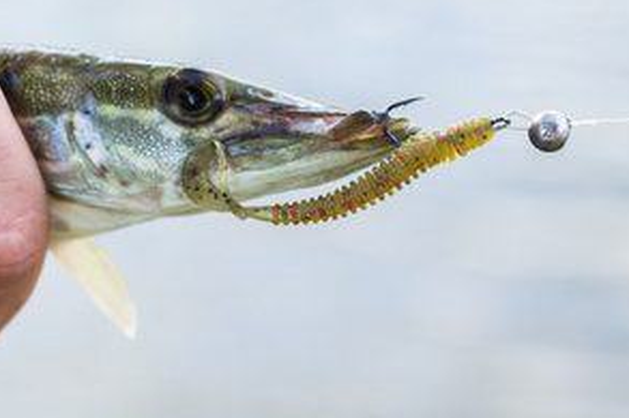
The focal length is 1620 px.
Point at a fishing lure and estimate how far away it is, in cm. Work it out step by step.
Pixel: (342, 196)
Opposite edges: (196, 200), (505, 127)
Span in the image = √((505 − 196)² + (200 − 127)²) = 318 px
Real span ≈ 5.0 cm
Depth = focal length × real span ÷ span in the image = 1620 × 5.0 ÷ 318 = 25.5 cm
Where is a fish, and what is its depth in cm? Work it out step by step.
Pixel: (157, 146)
Opposite edges: (33, 146), (415, 133)
Span in the image = √((415 − 33)² + (146 − 133)²) = 382 px
Real span ≈ 6.7 cm
Depth = focal length × real span ÷ span in the image = 1620 × 6.7 ÷ 382 = 28.4 cm
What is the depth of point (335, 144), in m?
0.27
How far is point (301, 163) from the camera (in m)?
0.27
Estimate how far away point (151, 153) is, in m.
0.28
